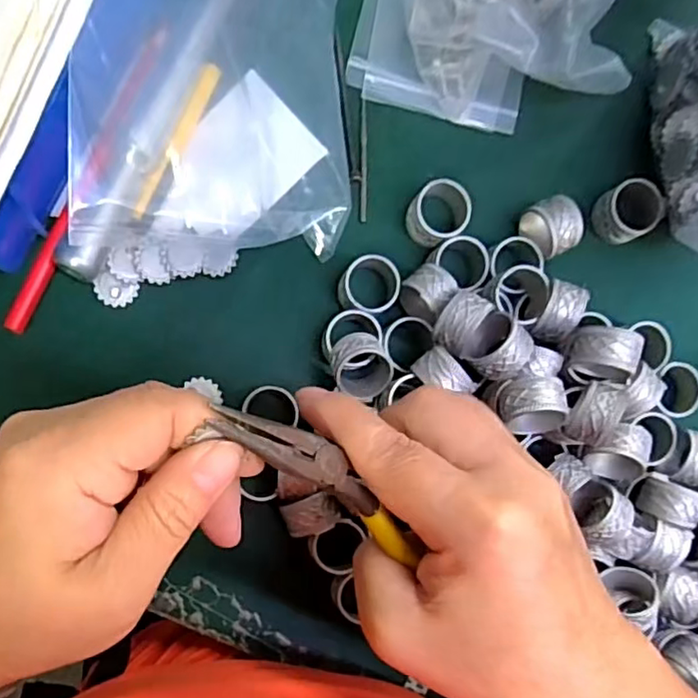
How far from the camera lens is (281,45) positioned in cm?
33.1

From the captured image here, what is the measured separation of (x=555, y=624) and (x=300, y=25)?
0.958ft

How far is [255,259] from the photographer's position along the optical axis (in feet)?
1.028

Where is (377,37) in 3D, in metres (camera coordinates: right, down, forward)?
(0.009, -0.146, 0.350)

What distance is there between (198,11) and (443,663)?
30.4 cm

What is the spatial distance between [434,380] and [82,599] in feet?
0.604

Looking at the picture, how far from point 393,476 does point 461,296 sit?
0.422 feet

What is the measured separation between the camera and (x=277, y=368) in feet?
1.010

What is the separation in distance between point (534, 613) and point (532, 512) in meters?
0.029

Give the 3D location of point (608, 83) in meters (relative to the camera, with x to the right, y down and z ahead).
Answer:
(0.118, -0.118, 0.349)

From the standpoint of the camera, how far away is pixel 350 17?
34.9 centimetres

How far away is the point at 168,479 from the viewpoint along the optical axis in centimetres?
17.0

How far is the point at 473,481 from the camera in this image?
18.5 centimetres

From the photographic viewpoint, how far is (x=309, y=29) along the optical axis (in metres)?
0.335

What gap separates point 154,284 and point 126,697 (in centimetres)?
19.1

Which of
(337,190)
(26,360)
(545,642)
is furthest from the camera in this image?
(337,190)

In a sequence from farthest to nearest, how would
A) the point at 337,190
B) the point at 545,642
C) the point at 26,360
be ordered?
the point at 337,190, the point at 26,360, the point at 545,642

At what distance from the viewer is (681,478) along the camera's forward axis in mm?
331

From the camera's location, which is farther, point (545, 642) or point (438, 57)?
point (438, 57)

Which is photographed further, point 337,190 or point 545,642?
point 337,190

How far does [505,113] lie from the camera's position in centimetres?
35.8

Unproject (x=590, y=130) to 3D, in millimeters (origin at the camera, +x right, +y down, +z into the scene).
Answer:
(121, -105, 375)
